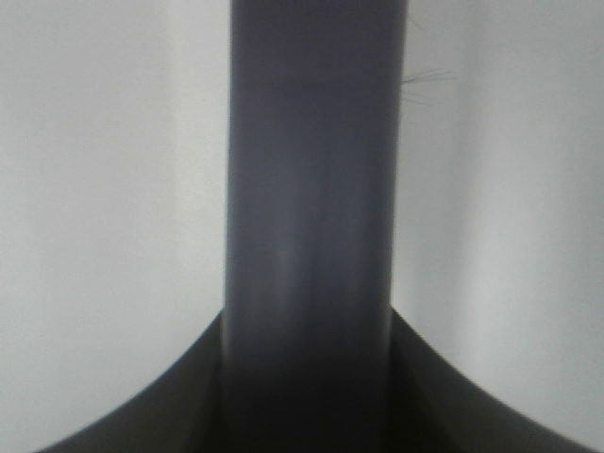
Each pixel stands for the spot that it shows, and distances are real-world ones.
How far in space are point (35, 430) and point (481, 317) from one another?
0.301 metres

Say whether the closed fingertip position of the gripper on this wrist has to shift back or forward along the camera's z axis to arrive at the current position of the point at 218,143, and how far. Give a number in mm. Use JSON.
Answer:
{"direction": "forward", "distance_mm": 147}

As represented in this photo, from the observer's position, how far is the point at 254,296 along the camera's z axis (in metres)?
0.079

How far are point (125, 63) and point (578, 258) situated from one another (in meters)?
0.273

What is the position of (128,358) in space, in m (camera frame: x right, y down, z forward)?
(-0.110, 0.094, 0.303)

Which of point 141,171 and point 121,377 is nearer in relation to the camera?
point 141,171

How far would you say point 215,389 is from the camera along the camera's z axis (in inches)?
3.10

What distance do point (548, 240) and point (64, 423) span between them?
325 mm

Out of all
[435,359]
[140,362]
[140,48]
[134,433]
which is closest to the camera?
[134,433]

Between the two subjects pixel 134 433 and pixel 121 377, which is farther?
pixel 121 377

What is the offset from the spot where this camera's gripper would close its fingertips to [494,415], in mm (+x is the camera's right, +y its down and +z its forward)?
(28, -1, -50)

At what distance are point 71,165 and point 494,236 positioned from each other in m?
0.246

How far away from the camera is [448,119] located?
0.836ft

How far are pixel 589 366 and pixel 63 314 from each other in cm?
32.0

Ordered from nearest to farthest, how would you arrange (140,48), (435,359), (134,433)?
(134,433)
(435,359)
(140,48)

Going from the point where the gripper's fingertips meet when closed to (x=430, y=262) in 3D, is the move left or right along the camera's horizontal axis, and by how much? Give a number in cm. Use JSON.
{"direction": "right", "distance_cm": 7.4}

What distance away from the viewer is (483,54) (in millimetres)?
246

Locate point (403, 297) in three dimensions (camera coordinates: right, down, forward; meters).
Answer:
(0.060, 0.052, 0.279)

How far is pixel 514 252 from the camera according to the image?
0.268 meters

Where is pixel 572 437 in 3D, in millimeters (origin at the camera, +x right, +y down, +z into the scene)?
(166, 140, 292)

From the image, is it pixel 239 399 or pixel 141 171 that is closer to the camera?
pixel 239 399

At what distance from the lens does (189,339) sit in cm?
29.6

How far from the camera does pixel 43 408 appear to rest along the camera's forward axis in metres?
0.316

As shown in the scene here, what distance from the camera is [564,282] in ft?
0.885

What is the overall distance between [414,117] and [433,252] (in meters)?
0.077

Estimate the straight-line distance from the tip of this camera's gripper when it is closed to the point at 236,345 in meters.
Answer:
0.041

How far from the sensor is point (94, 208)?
0.282 m
